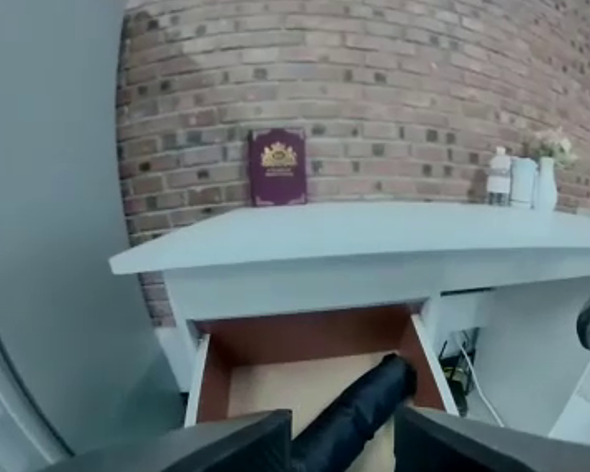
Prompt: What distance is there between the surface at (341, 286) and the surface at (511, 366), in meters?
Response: approx. 0.810 meters

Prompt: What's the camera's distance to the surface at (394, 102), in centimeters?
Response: approx. 75.3 centimeters

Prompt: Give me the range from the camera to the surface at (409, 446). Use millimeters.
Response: approx. 67 millimeters

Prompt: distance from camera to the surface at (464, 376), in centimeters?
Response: approx. 79.7 centimeters

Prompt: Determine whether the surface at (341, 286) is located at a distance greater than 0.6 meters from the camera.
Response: no

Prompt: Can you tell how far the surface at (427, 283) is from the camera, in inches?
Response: approx. 10.9 inches

